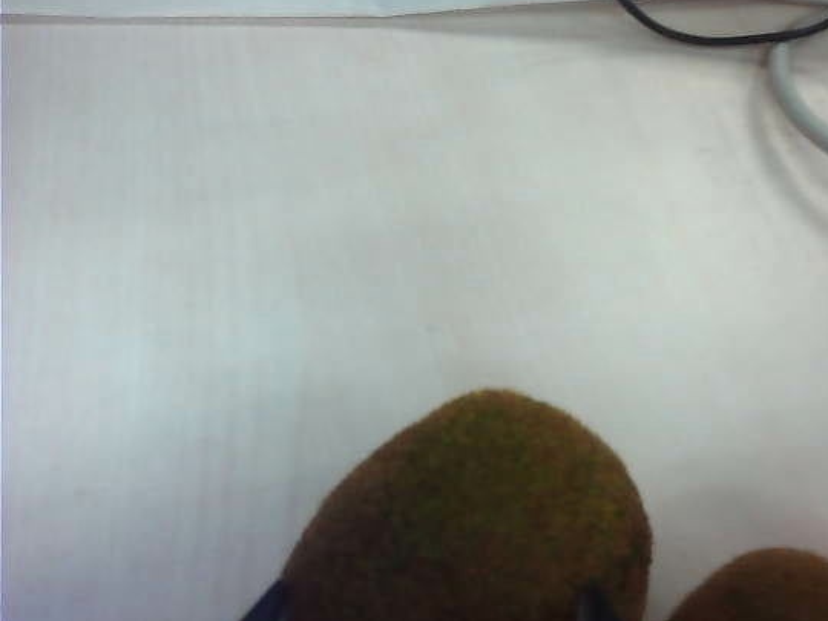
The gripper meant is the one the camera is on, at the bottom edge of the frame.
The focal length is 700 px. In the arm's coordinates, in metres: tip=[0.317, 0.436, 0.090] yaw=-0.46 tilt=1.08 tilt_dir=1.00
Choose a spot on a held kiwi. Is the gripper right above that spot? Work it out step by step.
Held kiwi: at (476, 538)
Going straight down, the gripper lands at: (434, 592)
Offset right in the picture ~ 0.005 m
Offset up in the picture ~ 0.006 m
Picture right, in the arm's axes = (cos(yaw), sin(yaw)) = (cos(-0.46), sin(-0.46)) = (0.896, -0.444)
Picture up, in the arm's axes = (-sin(yaw), cos(yaw)) = (0.444, 0.896)
Move = offset right * picture right + offset up * picture up = 0.005 * (0.896, -0.444) + 0.006 * (0.444, 0.896) = (0.007, 0.003) m
Goal = tip + move = (0.317, 0.436) + (0.007, 0.003) = (0.324, 0.439) m
Length of the move = sqrt(0.007**2 + 0.003**2) = 0.008 m
Lined up (within 0.02 m)? 0.008 < 0.02, so yes
